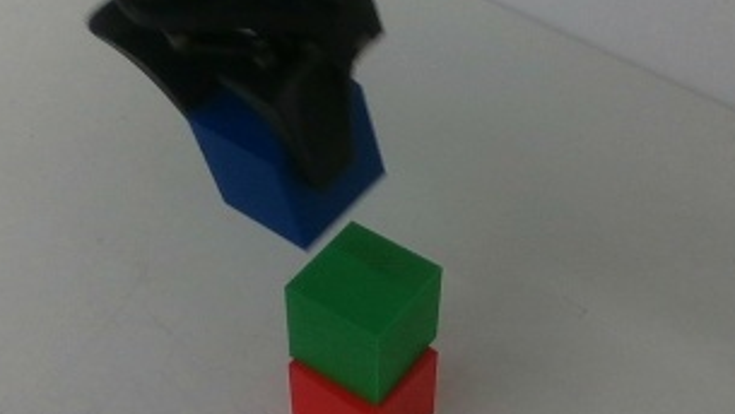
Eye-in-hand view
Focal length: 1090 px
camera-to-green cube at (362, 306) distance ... 44.8 cm.
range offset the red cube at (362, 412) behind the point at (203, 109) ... 9.3 cm.
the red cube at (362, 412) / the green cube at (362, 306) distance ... 5.8 cm.
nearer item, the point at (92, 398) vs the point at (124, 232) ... The point at (92, 398).
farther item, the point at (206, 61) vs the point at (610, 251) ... The point at (610, 251).
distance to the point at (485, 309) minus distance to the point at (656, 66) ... -14.8 cm.
